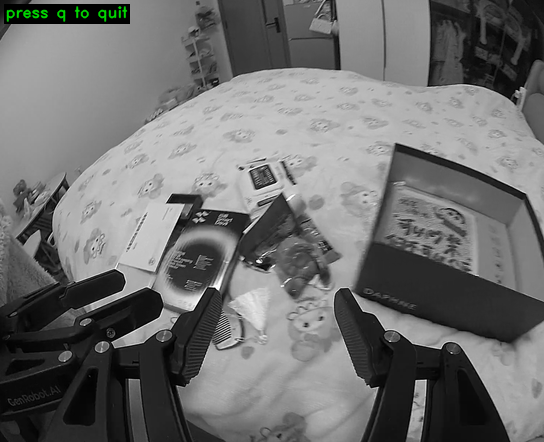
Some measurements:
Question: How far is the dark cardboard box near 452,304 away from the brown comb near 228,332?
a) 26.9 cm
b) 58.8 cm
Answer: a

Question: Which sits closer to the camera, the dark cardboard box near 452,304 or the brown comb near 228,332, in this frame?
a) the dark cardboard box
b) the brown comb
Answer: a

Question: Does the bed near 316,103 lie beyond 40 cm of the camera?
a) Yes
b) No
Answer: a

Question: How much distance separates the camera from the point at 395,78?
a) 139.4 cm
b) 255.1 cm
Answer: a

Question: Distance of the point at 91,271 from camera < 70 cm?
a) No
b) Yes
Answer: b

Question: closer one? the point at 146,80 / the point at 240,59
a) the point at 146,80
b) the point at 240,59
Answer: a

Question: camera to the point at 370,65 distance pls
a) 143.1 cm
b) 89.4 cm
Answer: a

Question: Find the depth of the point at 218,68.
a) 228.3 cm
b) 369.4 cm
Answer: a

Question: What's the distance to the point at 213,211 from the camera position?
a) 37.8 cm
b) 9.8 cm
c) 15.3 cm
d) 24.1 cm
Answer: a

